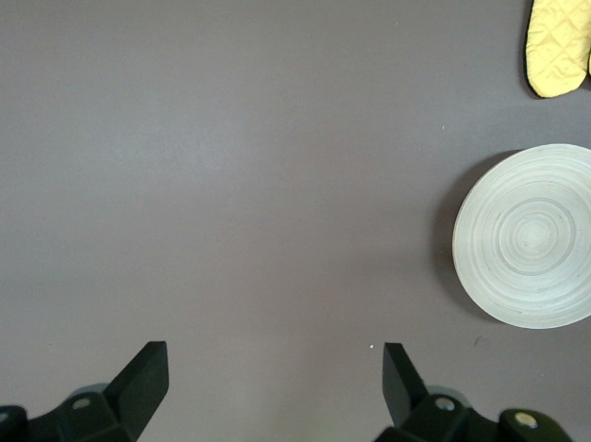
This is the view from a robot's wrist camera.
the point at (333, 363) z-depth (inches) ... 25.5
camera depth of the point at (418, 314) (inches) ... 24.9
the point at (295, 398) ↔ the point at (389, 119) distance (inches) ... 20.3
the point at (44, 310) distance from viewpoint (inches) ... 25.3
